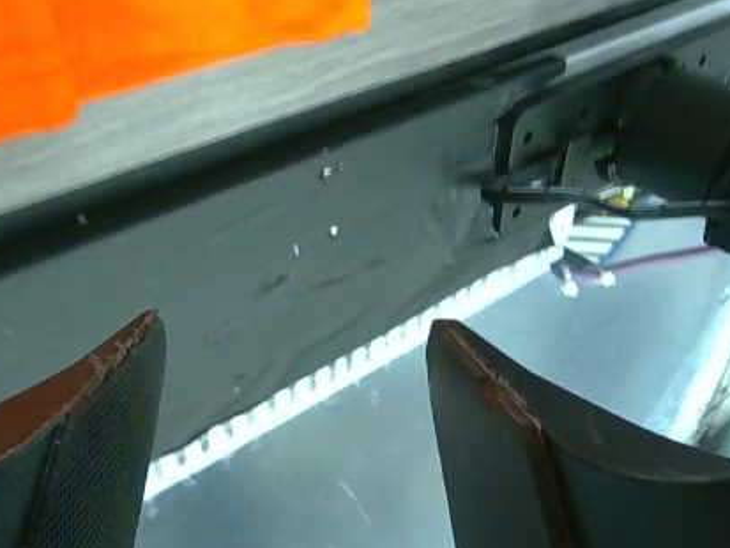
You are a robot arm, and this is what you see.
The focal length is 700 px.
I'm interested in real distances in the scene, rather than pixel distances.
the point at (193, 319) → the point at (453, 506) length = 0.144 meters
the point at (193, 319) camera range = 0.249 meters
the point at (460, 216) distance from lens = 0.321 meters
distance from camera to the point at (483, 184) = 0.319 meters
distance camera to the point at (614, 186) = 0.367 meters
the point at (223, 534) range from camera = 0.327 meters
